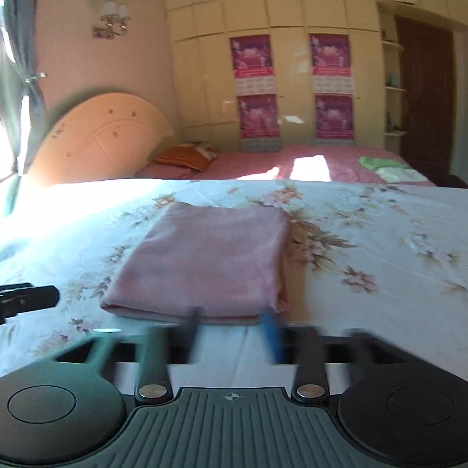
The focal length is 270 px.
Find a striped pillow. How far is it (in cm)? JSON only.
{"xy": [185, 155], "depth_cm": 188.1}
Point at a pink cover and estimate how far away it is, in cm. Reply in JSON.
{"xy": [304, 162], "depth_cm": 159.1}
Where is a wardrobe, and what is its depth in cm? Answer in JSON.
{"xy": [286, 72], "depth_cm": 209.6}
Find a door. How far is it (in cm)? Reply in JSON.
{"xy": [423, 90], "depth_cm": 211.2}
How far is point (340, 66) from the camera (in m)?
1.941
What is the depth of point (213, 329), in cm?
30.3
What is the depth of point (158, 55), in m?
1.916
